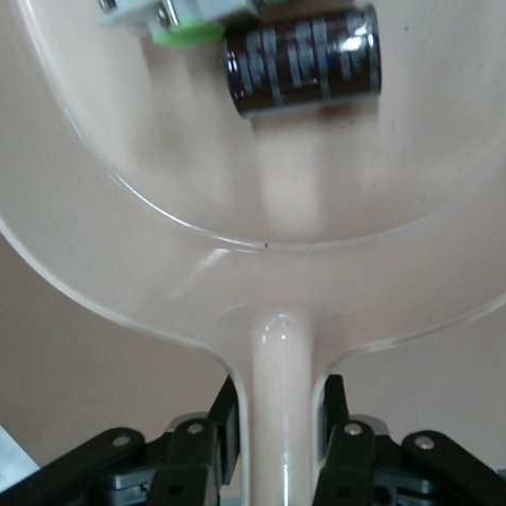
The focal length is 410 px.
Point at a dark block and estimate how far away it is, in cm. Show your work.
Position in the image: (304, 72)
Edge pixels: (225, 75), (379, 47)
Span in the image = √((379 − 225)² + (75 − 47)²) = 157 px
Physical span ≈ 5.6 cm
Distance = focal length × physical span / span in the image = 410 × 5.6 / 157 = 14.6 cm
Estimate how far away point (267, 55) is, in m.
0.147
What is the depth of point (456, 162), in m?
0.156
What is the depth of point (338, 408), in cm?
13.2
